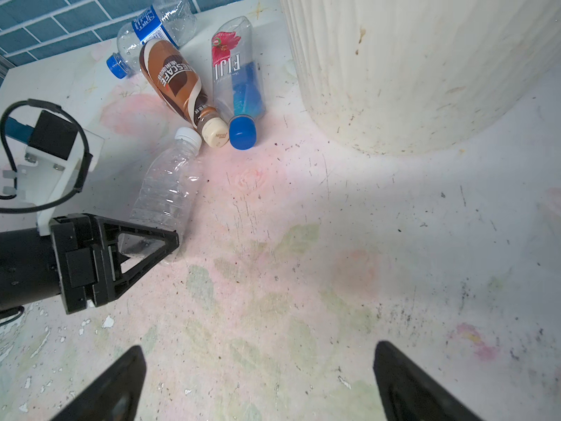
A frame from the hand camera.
**Question:** If the column index for the Fiji bottle at [237, 80] were accidentally copied from the blue-label bottle at [151, 29], would it be too small or too large, with columns numbered left to right?
**Answer:** too small

**Question:** If the brown bottle at [175, 80] were slid sideways to the nearer side edge of the photo, which edge would it reach, right or left?
**Answer:** left

**Question:** After rotating the image 360 degrees, does the blue-label bottle at [151, 29] appear to the left of the Fiji bottle at [237, 80]?
**Answer:** yes

**Question:** Seen from the camera, would moving leftward make the gripper's sideways miss of the brown bottle at [175, 80] worse?
**Answer:** no

